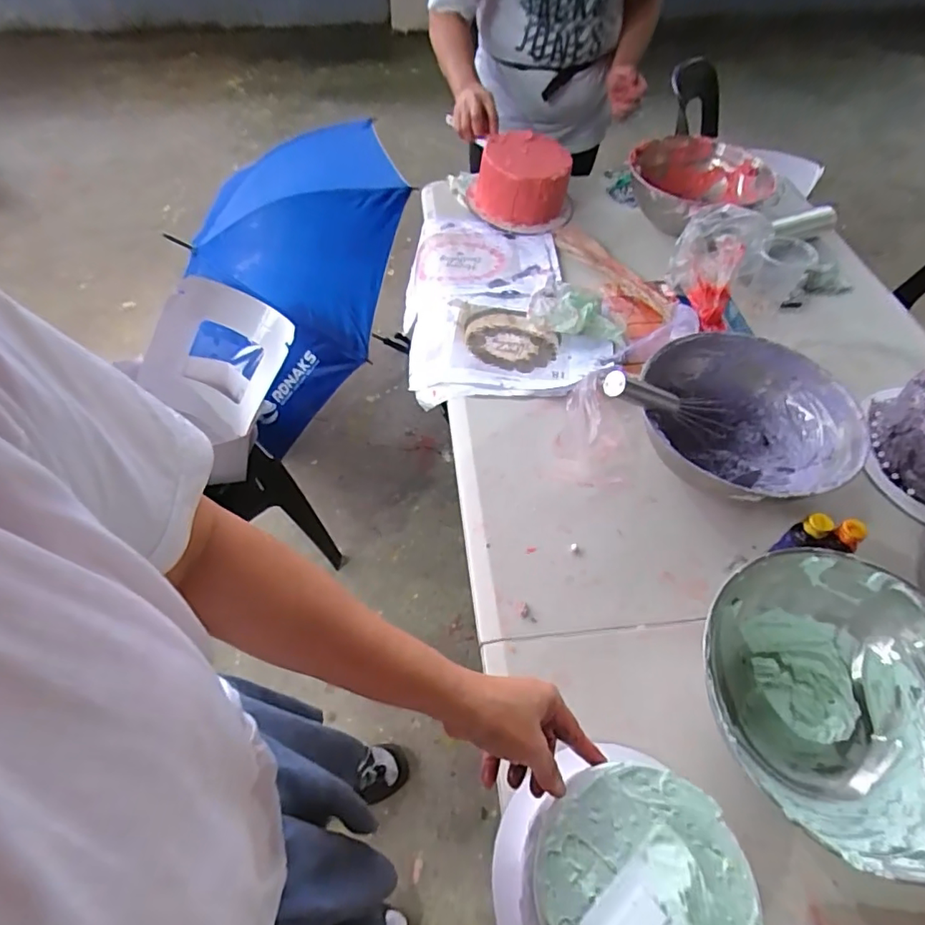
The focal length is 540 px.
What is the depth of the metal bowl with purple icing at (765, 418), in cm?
65.5
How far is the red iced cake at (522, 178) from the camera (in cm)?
98.8
